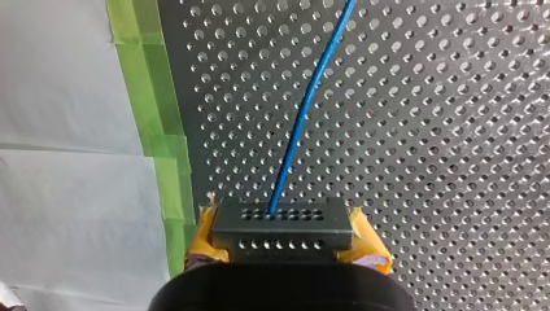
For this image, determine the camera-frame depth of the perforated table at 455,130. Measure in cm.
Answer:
Estimated at 37.7 centimeters.
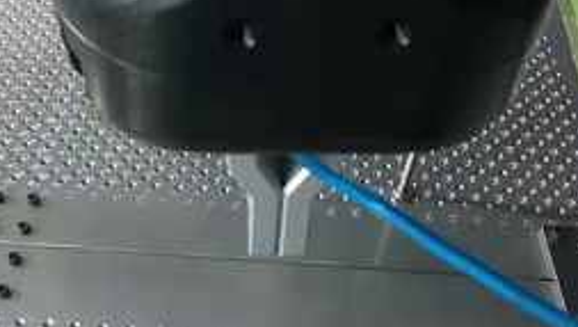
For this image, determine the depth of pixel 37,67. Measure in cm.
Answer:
Estimated at 67.6 centimeters.
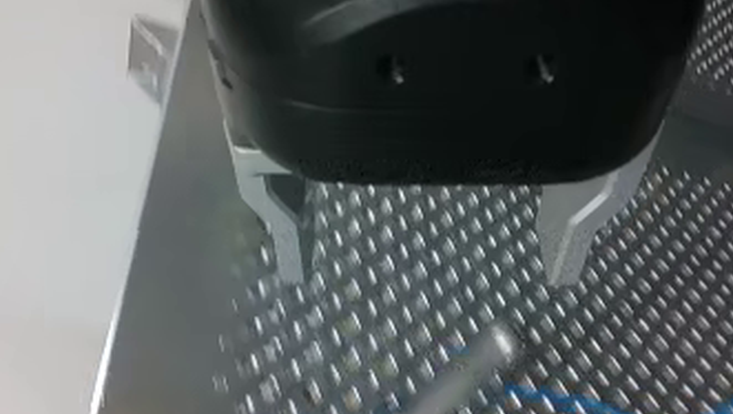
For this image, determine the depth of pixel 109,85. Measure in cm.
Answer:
Estimated at 41.3 centimeters.
